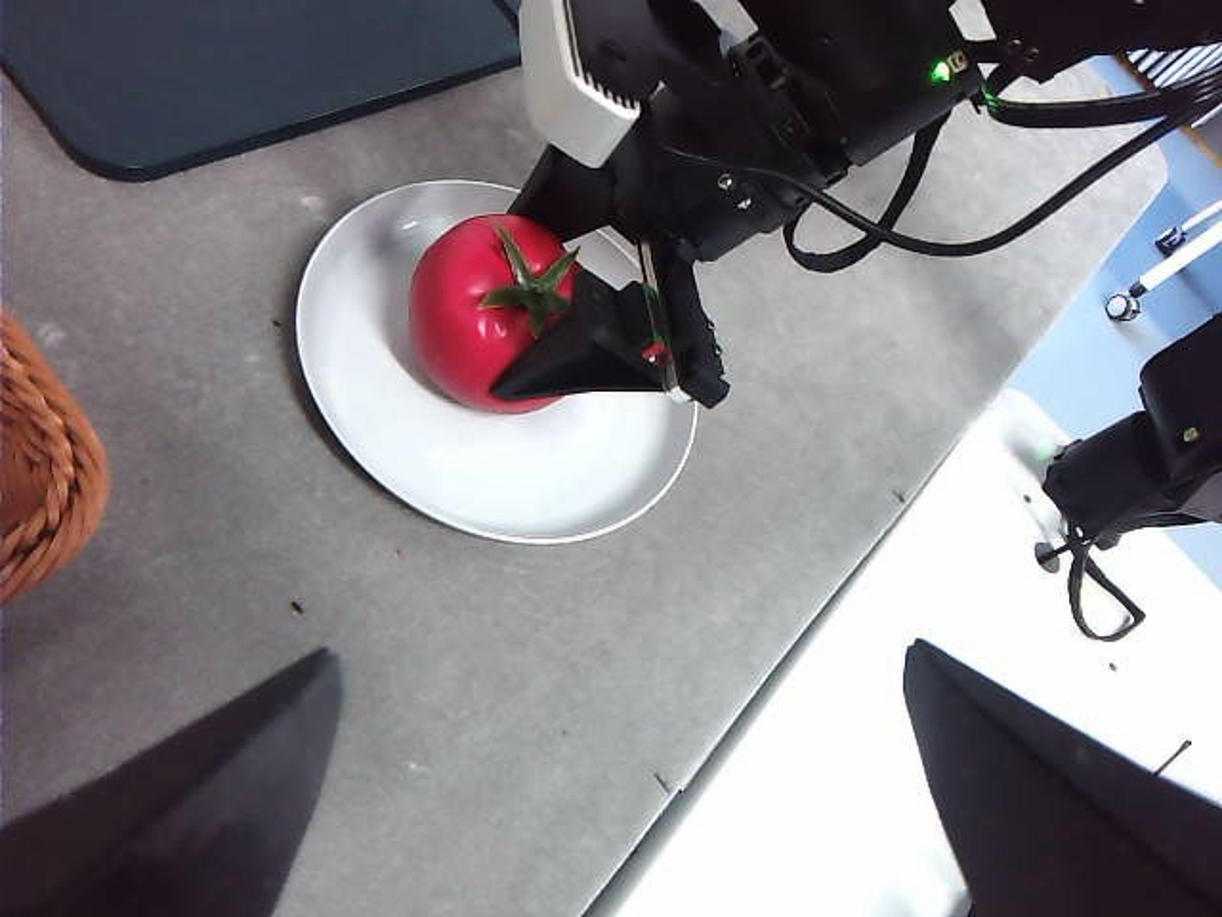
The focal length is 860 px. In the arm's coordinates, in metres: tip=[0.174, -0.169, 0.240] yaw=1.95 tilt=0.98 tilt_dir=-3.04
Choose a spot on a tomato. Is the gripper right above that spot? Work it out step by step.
Tomato: pixel (487, 316)
Where the gripper would land: (386, 871)
Offset right in the picture ≈ 0.002 m
Offset up in the picture ≈ 0.195 m
Picture right, in the arm's axes = (cos(yaw), sin(yaw)) = (cos(1.95), sin(1.95)) = (-0.370, 0.929)
Picture up, in the arm's axes = (-sin(yaw), cos(yaw)) = (-0.929, -0.370)
Move = offset right × picture right + offset up × picture up = 0.002 × (-0.370, 0.929) + 0.195 × (-0.929, -0.370) = (-0.182, -0.070) m
Target = tip + move = (0.174, -0.169) + (-0.182, -0.070) = (-0.008, -0.239) m
Length of the move = √((-0.182)² + (-0.070)²) = 0.195 m
Lined up (within 0.02 m)? 0.195 ≥ 0.02, so no
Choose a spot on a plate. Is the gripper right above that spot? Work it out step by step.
Plate: pixel (480, 488)
Where the gripper would land: (386, 871)
Offset right in the picture ≈ 0.016 m
Offset up in the picture ≈ 0.149 m
Picture right, in the arm's axes = (cos(yaw), sin(yaw)) = (cos(1.95), sin(1.95)) = (-0.370, 0.929)
Picture up, in the arm's axes = (-sin(yaw), cos(yaw)) = (-0.929, -0.370)
Move = offset right × picture right + offset up × picture up = 0.016 × (-0.370, 0.929) + 0.149 × (-0.929, -0.370) = (-0.144, -0.040) m
Target = tip + move = (0.174, -0.169) + (-0.144, -0.040) = (0.030, -0.209) m
Length of the move = √((-0.144)² + (-0.040)²) = 0.149 m
Lined up (within 0.02 m)? 0.149 ≥ 0.02, so no
